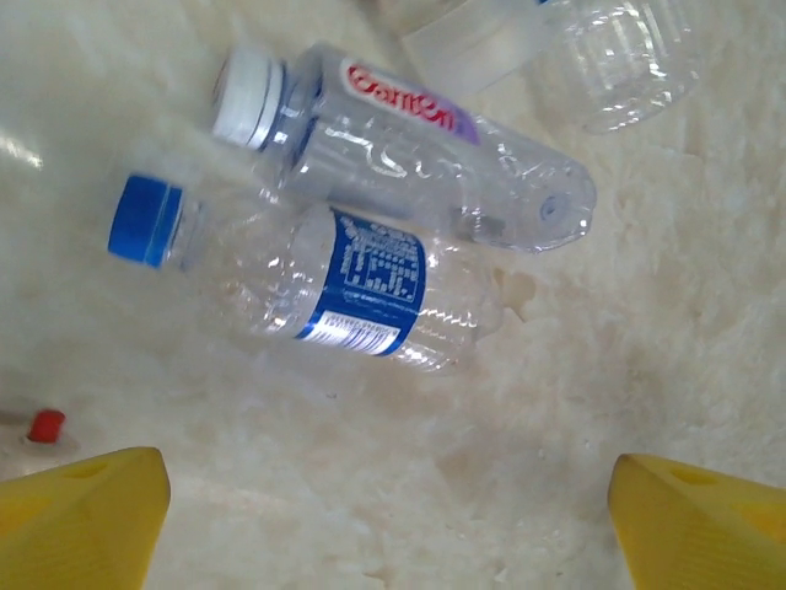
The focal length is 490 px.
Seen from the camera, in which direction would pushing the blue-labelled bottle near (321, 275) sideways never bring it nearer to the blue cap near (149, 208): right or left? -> Right.
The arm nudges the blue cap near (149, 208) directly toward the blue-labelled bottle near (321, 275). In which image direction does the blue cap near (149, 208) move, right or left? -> Right.
